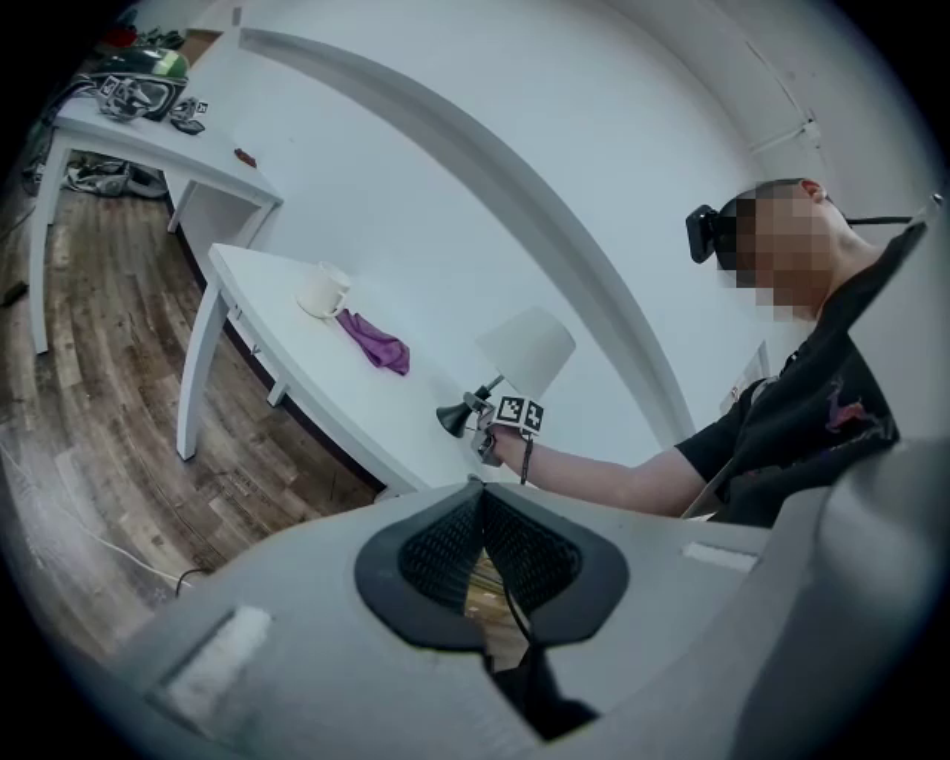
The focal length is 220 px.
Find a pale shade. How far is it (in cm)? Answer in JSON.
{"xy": [529, 346], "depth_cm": 45.9}
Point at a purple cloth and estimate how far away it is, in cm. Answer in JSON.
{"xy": [383, 349], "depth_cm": 51.2}
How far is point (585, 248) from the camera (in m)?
0.701
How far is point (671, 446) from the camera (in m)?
1.011
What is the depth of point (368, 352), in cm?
46.5
